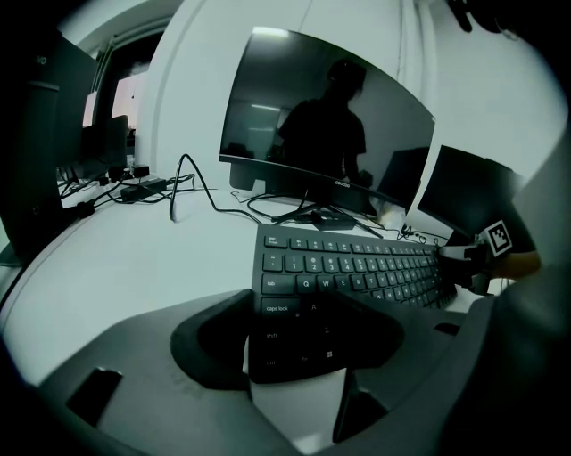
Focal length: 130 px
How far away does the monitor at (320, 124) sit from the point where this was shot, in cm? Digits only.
25.8
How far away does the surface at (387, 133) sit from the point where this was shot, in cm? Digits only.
27.4
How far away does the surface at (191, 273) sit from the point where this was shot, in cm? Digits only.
12.8
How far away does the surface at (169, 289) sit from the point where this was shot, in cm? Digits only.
10.2
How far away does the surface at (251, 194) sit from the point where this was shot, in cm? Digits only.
40.9
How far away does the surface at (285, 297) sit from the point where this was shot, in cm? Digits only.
9.4
